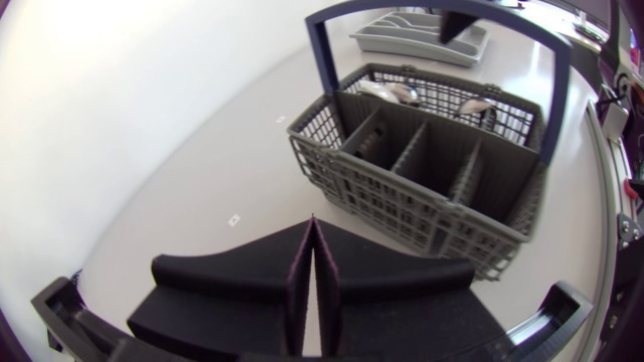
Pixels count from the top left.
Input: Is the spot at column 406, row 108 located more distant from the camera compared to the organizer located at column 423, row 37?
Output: No.
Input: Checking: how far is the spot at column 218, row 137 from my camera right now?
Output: Its depth is about 0.509 m.
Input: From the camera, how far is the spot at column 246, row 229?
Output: About 0.301 m.
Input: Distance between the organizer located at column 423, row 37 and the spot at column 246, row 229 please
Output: Roughly 0.596 m in a straight line.
